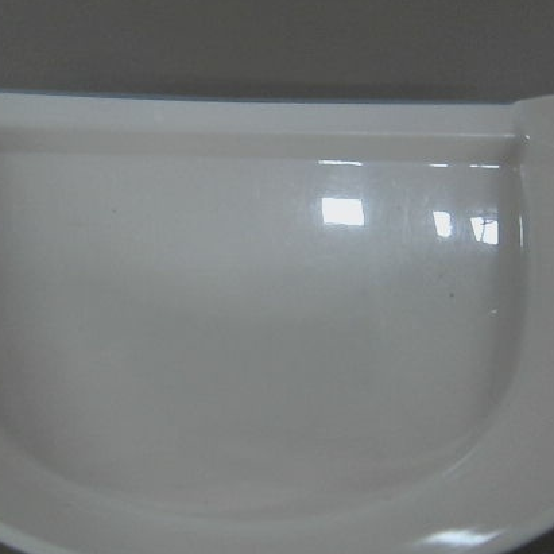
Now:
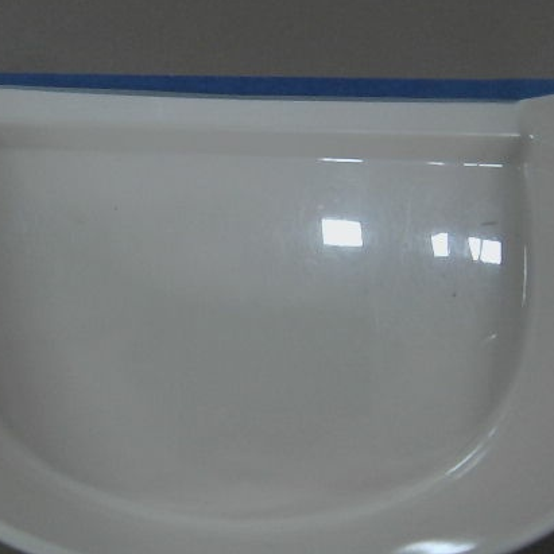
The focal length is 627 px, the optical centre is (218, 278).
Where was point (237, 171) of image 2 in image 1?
[237, 172]
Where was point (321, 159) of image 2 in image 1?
[318, 162]
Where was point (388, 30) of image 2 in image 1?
[375, 44]
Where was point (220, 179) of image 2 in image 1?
[221, 180]
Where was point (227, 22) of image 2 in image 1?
[227, 38]
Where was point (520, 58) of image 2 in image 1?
[496, 68]
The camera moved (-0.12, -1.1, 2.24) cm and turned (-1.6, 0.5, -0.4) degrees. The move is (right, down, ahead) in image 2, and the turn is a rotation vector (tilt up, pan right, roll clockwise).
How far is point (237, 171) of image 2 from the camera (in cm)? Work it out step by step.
In image 1: (237, 172)
Lens distortion: small
With the camera's turn undone = (237, 172) rotated by (1.6, -0.5, 0.4) degrees = (232, 154)
Parallax in y = 154 − 171 = -17 px
Pixels from centre = 154 − 278 = -124 px
Depth = (focal length × move down − pixels from centre × move ahead) / parallax = (627 × (-1.1) − (-124) × 2.24) / (-17) = (-689.7 − (-277.76)) / (-17) = -411.94 / (-17) = 24.2 cm
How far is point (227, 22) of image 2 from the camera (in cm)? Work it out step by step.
In image 1: (227, 38)
Lens distortion: small
With the camera's turn undone = (227, 38) rotated by (1.6, -0.5, 0.4) degrees = (223, 18)
Parallax in x = 223 − 227 = -4 px, too small to triangulate
Depth by eye ≈ 26.4 cm
